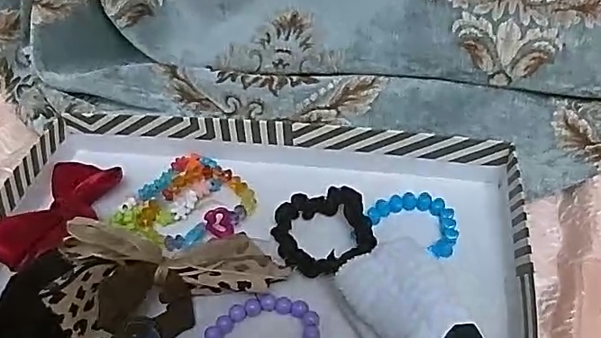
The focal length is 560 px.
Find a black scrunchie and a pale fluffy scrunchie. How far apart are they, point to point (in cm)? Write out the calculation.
Black scrunchie: at (287, 226), depth ~ 33.6 cm
Pale fluffy scrunchie: at (405, 295), depth ~ 25.9 cm
Gap across the image ~ 6.3 cm
Depth gap = 33.6 - 25.9 = 7.7 cm
Straight-line distance = sqrt(gap across the image**2 + depth gap**2) = sqrt(6.3**2 + 7.7**2) = 9.9 cm
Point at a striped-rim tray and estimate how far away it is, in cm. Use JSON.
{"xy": [287, 132], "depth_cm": 36.9}
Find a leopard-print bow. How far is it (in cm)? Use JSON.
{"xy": [143, 276], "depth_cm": 28.2}
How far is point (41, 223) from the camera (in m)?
0.33
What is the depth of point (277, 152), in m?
0.38
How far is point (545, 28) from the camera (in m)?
0.37
